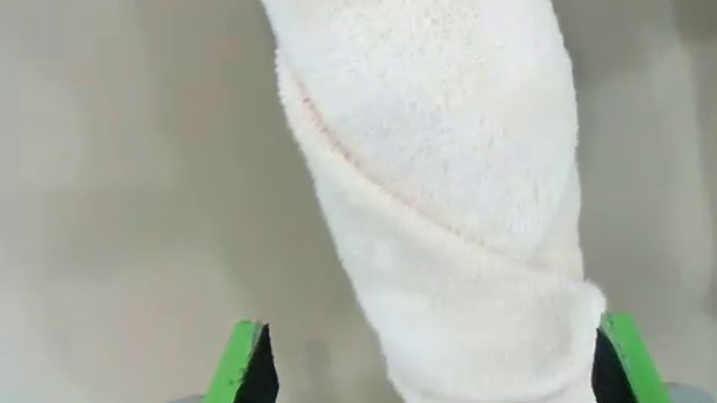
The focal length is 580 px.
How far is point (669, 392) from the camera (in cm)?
10.2
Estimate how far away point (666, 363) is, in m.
0.258
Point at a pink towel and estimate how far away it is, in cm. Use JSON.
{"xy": [427, 180], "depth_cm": 13.9}
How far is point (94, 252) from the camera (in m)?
0.192
